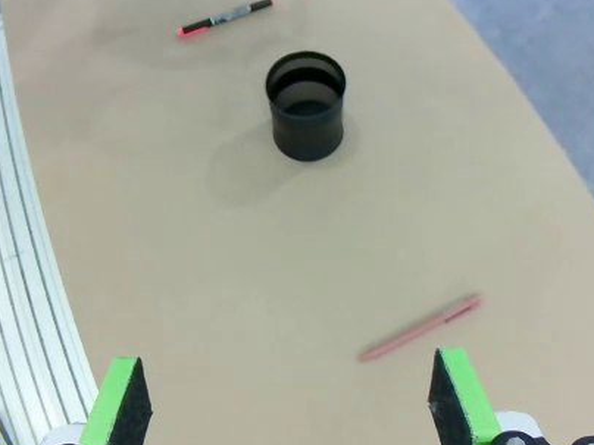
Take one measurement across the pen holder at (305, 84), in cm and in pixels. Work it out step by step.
Actual size ≈ 12.1 cm
Edge pixels: (305, 52), (305, 160)
Size in the image = 160 - 52 = 108 px
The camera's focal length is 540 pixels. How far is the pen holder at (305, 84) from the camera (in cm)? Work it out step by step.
Depth = focal length × actual size / size in the image = 540 × 12.1 / 108 = 60.5 cm
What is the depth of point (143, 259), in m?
0.58
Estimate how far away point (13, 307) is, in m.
0.71
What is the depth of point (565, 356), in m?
0.50
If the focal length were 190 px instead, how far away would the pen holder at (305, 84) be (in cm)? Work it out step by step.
Depth = focal length × actual size / size in the image = 190 × 12.1 / 108 = 21.3 cm
